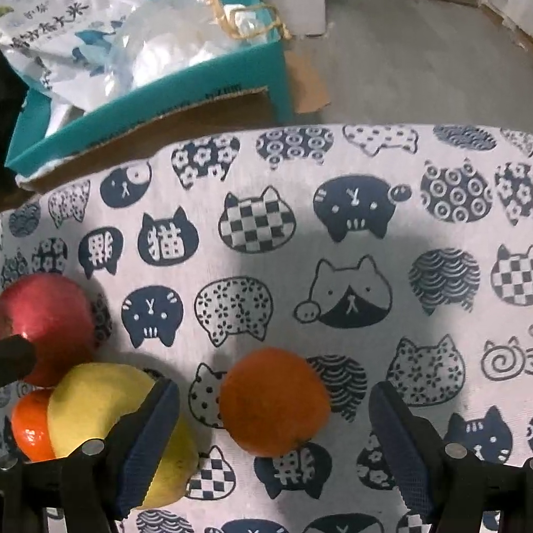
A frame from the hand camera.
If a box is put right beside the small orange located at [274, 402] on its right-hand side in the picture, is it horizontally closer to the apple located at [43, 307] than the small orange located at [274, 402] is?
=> No.
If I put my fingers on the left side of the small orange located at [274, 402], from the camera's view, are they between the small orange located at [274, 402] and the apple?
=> Yes.
